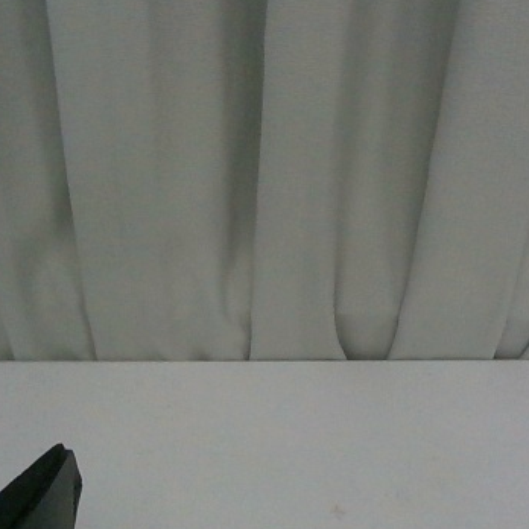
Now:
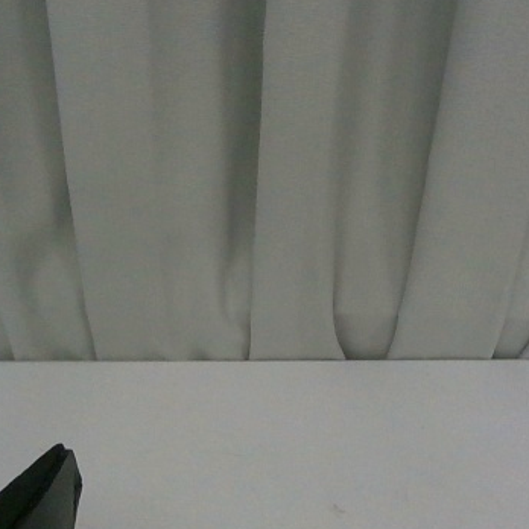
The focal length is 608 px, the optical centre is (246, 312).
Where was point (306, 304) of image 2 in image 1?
[307, 305]
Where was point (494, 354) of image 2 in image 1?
[496, 355]
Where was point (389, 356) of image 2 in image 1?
[391, 356]
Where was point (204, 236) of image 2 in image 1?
[205, 236]
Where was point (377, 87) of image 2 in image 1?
[379, 87]
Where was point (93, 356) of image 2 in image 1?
[93, 356]
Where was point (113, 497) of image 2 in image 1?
[113, 498]
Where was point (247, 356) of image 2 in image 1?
[247, 356]
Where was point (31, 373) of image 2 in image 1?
[31, 373]
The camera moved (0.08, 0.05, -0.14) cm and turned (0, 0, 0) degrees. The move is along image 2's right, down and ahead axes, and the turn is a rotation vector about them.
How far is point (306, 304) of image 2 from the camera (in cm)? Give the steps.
Match in image 1: (307, 305)
Lens distortion: small
With the camera's turn undone = (307, 305) rotated by (0, 0, 0) degrees = (307, 305)
Parallax in x = 307 - 306 = 1 px, too small to triangulate
Depth: about 52.3 cm
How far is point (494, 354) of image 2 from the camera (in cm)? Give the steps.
Match in image 1: (496, 355)
Lens distortion: small
With the camera's turn undone = (496, 355) rotated by (0, 0, 0) degrees = (496, 355)
Parallax in x = 496 - 494 = 2 px, too small to triangulate
Depth: about 57.8 cm
